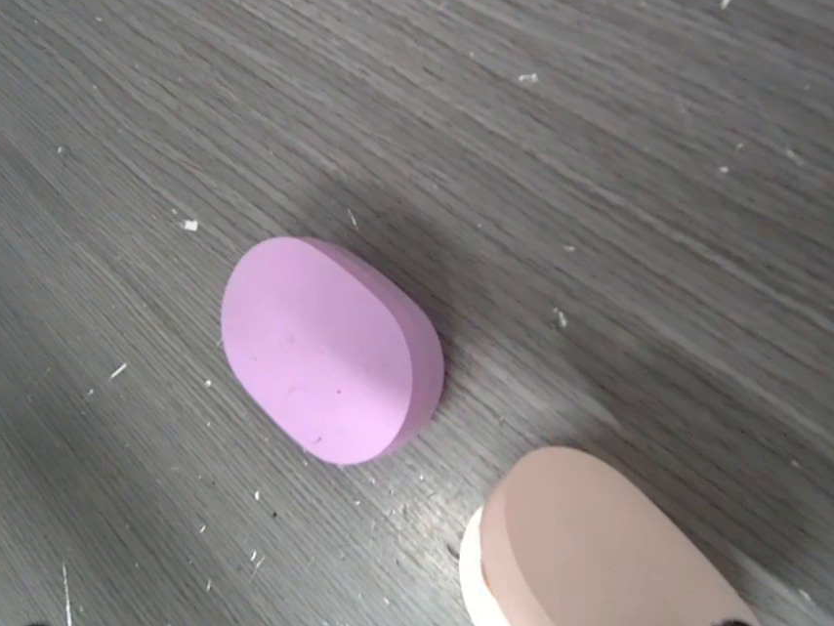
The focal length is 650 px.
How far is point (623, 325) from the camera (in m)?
0.14
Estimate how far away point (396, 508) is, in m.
0.17
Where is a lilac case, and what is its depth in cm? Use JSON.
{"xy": [334, 351], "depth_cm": 15.1}
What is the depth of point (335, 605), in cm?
18.2
